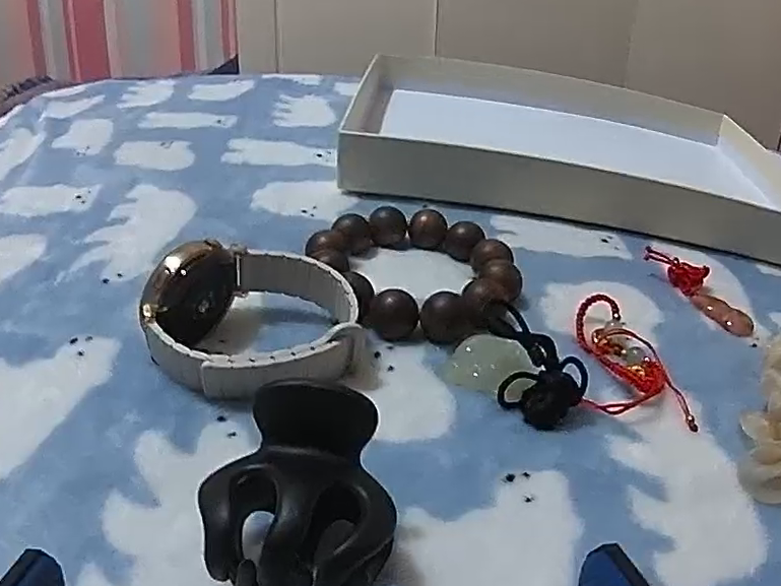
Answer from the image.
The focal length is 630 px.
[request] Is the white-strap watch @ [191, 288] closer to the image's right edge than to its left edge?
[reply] No
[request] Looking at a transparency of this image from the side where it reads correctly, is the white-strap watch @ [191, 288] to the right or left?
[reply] Left
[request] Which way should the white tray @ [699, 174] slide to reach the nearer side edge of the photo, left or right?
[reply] Right
